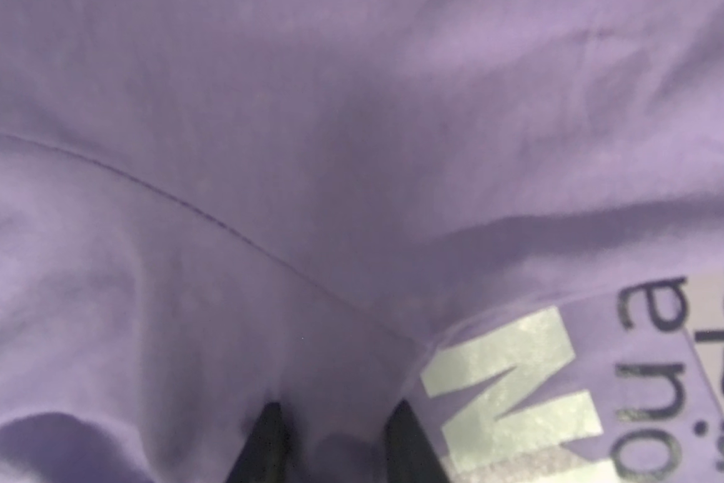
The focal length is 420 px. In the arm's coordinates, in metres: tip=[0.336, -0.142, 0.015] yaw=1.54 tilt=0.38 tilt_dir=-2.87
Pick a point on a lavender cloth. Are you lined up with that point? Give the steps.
Lavender cloth: pixel (192, 99)
Going straight down, the gripper lands at: (329, 430)
Offset right in the image ≈ -0.028 m
Offset up in the image ≈ 0.068 m
Image right, in the arm's axes = (cos(yaw), sin(yaw)) = (cos(1.54), sin(1.54)) = (0.031, 1.000)
Image up, in the arm's axes = (-sin(yaw), cos(yaw)) = (-1.000, 0.031)
Move = offset right × image right + offset up × image up = -0.028 × (0.031, 1.000) + 0.068 × (-1.000, 0.031) = (-0.069, -0.026) m
Target = tip + move = (0.336, -0.142) + (-0.069, -0.026) = (0.267, -0.168) m
Distance to move = √((-0.069)² + (-0.026)²) = 0.074 m
Lined up (within 0.02 m)? 0.074 ≥ 0.02, so no
